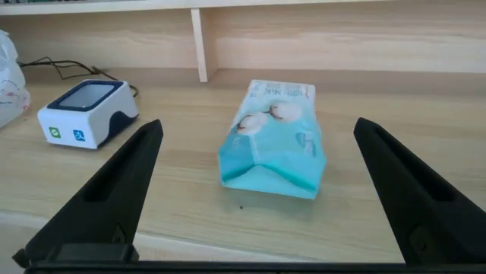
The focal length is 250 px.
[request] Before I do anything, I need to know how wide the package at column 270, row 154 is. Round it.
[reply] From the image, the width of the package at column 270, row 154 is estimated at 4 inches.
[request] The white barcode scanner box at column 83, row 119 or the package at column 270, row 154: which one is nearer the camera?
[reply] In this photo, of the white barcode scanner box at column 83, row 119 and the package at column 270, row 154, the one closer to the camera is the package.
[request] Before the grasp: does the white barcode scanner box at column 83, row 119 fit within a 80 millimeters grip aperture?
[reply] no
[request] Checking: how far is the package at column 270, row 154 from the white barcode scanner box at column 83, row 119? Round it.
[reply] Between the package at column 270, row 154 and the white barcode scanner box at column 83, row 119, the distance is 11 inches.
